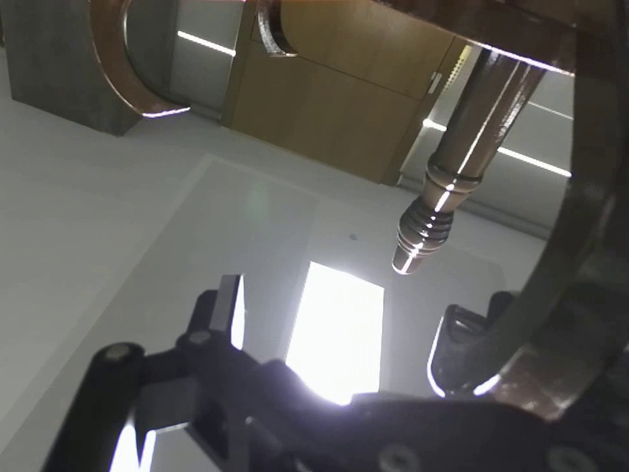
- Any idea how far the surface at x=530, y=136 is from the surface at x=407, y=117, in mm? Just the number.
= 648
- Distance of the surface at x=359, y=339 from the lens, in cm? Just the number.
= 108.6
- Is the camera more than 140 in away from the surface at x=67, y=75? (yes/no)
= no
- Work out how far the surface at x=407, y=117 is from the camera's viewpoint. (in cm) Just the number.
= 238.2
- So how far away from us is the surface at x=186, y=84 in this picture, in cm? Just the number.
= 252.4
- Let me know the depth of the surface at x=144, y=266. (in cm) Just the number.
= 103.9
